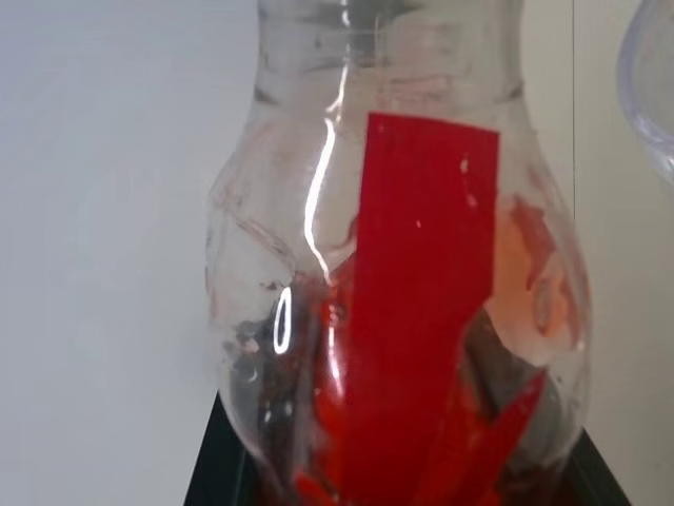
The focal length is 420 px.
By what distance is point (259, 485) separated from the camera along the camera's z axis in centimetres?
6.0

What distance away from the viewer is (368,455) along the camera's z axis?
5.5 cm

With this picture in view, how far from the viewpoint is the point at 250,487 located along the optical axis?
0.195ft

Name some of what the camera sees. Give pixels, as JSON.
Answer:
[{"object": "glass bowl", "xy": [650, 94]}]
